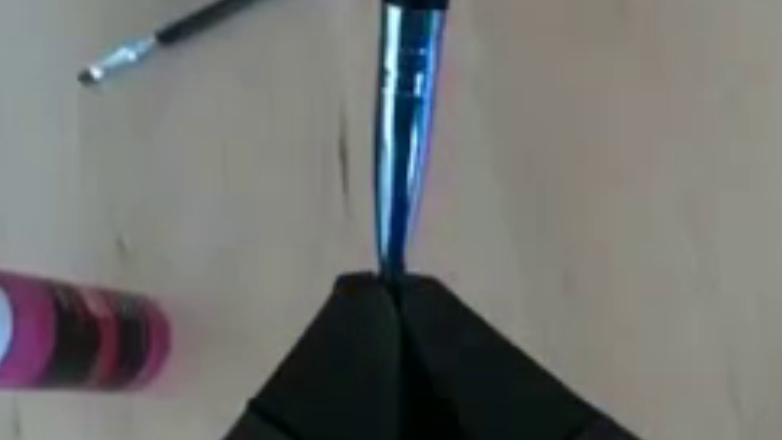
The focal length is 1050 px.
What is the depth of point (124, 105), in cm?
38.5
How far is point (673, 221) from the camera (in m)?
0.296
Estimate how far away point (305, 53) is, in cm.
35.8
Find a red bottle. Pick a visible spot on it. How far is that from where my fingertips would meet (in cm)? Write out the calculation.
Where the fingertips would meet: at (401, 323), depth ≈ 10.9 cm
Red bottle: at (14, 331), depth ≈ 28.7 cm
Ahead = object depth - fingertip depth = 28.7 - 10.9 = 17.8 cm
Right of the fingertips ≈ -8.8 cm
Down from the fingertips ≈ 3.3 cm
Straight-line distance = sqrt(ahead^2 + right^2 + down^2) = sqrt(17.8^2 + (-8.8)^2 + 3.3^2) = 20.1 cm
